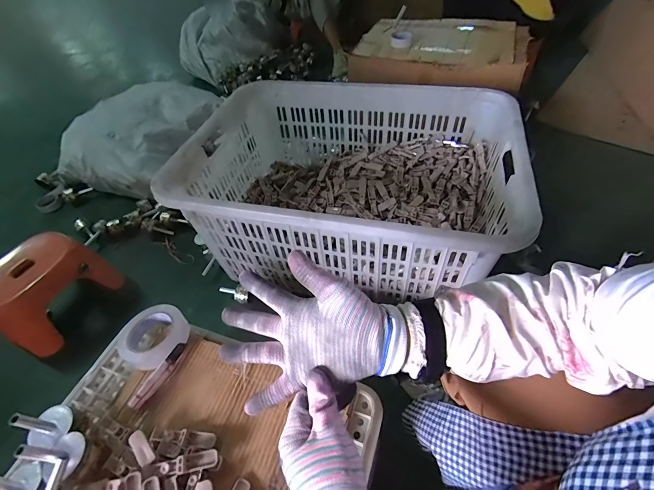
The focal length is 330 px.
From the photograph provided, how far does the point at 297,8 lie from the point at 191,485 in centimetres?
235.9

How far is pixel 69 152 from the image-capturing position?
1314 mm

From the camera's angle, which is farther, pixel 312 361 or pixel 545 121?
pixel 545 121

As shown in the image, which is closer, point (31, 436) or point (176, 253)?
point (31, 436)

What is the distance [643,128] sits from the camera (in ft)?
4.131

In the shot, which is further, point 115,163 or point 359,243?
point 115,163

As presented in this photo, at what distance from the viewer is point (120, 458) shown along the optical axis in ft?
1.568

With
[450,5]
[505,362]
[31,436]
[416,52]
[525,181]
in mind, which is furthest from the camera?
[450,5]

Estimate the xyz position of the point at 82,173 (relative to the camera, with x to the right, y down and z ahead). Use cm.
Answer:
(-99.8, -29.1, 133.0)

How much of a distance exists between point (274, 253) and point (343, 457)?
572mm

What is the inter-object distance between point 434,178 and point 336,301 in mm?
750

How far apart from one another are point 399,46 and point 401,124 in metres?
0.364

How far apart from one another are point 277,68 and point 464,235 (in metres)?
1.792

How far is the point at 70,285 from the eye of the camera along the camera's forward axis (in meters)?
0.977

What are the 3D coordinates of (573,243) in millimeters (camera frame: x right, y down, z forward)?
(1038, -5, 1368)

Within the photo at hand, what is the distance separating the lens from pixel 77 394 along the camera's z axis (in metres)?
0.569

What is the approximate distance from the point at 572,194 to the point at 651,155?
255 mm

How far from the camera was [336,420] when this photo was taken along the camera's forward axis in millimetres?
292

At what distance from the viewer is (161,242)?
116.8cm

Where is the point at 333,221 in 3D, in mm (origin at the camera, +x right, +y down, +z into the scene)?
(12, -44, 612)

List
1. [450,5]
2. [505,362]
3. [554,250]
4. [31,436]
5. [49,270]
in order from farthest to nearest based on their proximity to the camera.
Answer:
[554,250]
[450,5]
[49,270]
[31,436]
[505,362]

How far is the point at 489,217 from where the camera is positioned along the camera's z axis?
79.7cm

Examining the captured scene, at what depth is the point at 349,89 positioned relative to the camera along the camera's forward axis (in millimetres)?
969
